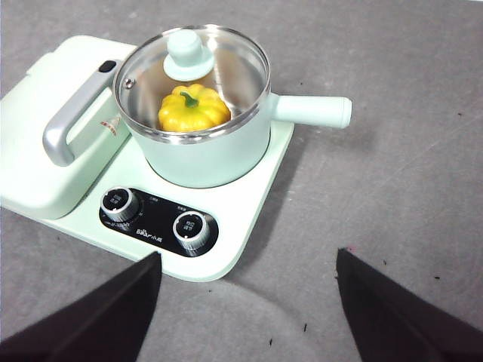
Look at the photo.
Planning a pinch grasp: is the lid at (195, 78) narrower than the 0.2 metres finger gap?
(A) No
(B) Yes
B
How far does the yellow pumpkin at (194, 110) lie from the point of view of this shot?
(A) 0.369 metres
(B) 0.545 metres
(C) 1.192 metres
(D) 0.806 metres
A
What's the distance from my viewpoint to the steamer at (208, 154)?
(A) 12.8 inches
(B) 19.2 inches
A
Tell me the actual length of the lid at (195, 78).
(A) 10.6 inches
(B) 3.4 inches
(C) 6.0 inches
C
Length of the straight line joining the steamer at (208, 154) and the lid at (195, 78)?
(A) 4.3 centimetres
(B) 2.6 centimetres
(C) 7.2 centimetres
C
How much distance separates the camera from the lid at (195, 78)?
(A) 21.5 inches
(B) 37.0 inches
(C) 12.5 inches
C
